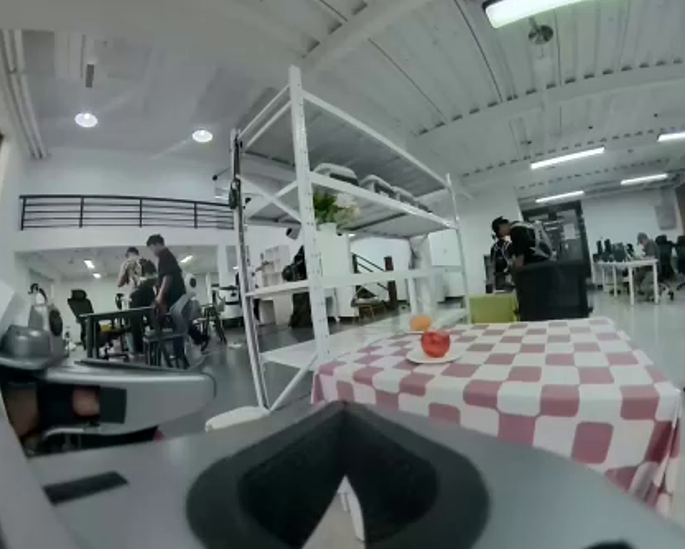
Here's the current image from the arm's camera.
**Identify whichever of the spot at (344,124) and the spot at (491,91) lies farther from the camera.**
The spot at (491,91) is farther.

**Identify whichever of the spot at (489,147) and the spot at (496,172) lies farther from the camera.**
The spot at (496,172) is farther.

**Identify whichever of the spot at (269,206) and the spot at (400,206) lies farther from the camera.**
The spot at (400,206) is farther.

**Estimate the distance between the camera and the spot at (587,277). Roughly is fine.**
Depth: 1.2 m.

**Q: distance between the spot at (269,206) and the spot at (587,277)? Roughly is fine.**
It comes to 2.0 m.

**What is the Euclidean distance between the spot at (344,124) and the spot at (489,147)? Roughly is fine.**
About 3.3 m, straight-line.

